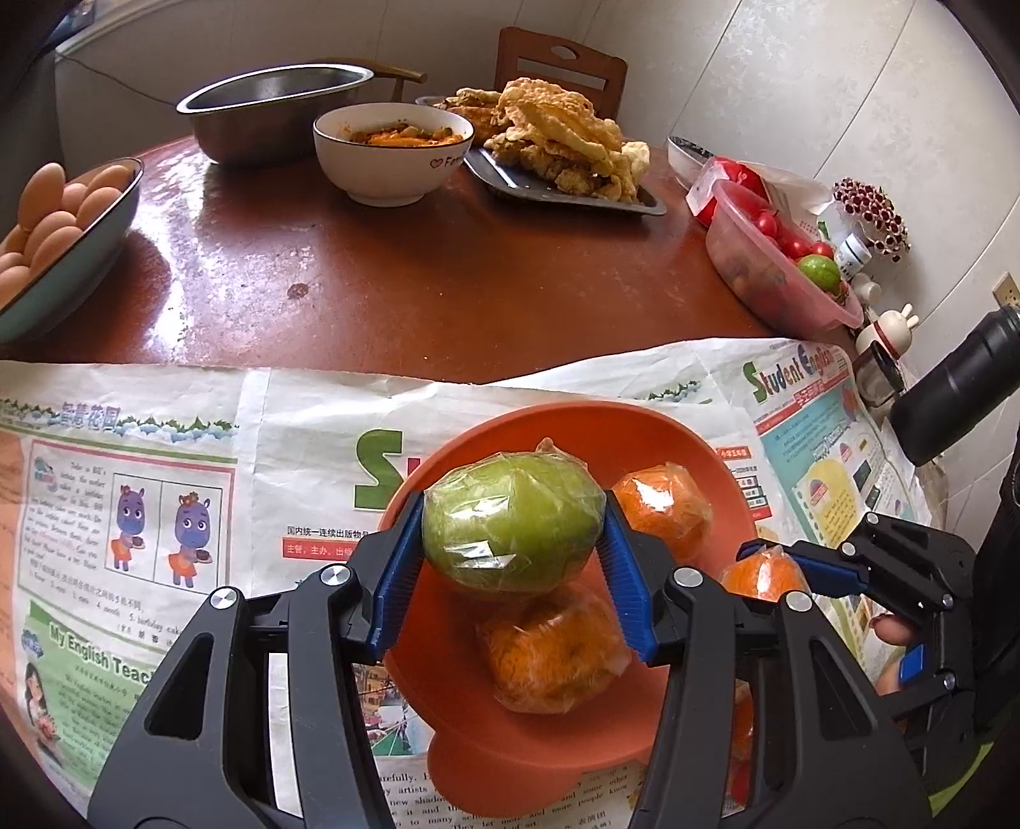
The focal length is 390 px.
Sweeping your eyes across the image from right to left, which do you reach first, the cherry tomato @ (766, 222) or the plastic-wrapped green fruit @ (515, 522)?
The cherry tomato
If a robot misplaced the cherry tomato @ (766, 222) onto the plastic-wrapped green fruit @ (515, 522)'s location, which direction in the image fixes it, left or right?
Right
Turn the image a quarter turn anticlockwise: which of the cherry tomato @ (766, 222) or the plastic-wrapped green fruit @ (515, 522) is then nearer the right-hand edge?
The plastic-wrapped green fruit
